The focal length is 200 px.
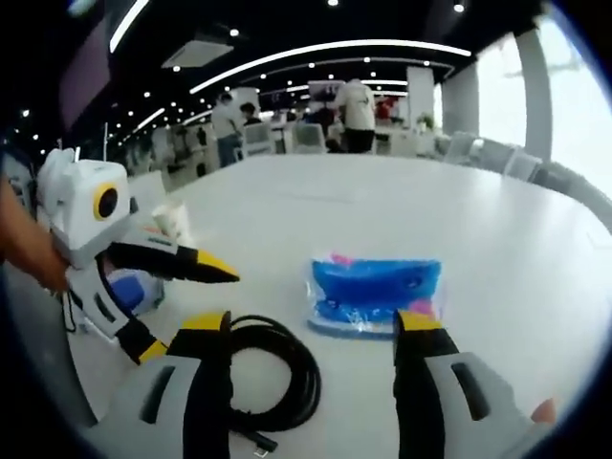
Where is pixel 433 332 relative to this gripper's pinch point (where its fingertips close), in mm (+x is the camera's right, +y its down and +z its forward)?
(49, -3, -52)

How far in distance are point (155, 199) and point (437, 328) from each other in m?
2.325

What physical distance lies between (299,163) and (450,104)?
533.3 cm

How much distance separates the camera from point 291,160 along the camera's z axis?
0.939m

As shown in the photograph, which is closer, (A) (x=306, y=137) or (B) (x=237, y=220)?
(B) (x=237, y=220)

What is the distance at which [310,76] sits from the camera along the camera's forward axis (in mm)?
4414

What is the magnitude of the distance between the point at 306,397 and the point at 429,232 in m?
0.302

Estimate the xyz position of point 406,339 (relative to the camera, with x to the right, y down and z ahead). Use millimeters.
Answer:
(44, 52, 74)

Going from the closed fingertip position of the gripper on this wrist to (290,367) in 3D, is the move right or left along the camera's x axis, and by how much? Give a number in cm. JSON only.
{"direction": "left", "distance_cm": 2.8}

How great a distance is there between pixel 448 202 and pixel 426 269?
332 mm

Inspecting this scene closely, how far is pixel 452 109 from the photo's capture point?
353.7 cm

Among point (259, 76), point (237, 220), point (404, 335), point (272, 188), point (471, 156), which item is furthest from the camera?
point (259, 76)

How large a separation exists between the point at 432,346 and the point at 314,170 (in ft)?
2.282

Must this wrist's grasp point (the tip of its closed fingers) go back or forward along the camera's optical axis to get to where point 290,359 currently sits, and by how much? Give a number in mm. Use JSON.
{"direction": "forward", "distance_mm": 19}

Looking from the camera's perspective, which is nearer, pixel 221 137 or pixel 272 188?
pixel 272 188

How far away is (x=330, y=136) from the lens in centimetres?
252.8

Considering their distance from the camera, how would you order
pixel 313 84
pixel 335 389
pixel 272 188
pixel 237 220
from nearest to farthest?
pixel 335 389, pixel 237 220, pixel 272 188, pixel 313 84

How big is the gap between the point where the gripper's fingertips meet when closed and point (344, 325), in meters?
0.061

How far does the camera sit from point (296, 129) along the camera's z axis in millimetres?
2535

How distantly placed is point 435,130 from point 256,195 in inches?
127.14

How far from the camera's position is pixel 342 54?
3577 mm

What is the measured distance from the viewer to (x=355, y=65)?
4.074 m

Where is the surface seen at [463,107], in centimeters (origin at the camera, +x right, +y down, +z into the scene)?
(353.6, -273.0, 307.7)

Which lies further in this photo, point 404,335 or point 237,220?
point 237,220

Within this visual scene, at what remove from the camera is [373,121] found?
2322 millimetres

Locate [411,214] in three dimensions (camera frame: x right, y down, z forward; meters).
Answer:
(0.197, -0.021, 0.360)

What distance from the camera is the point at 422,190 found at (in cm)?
47.0
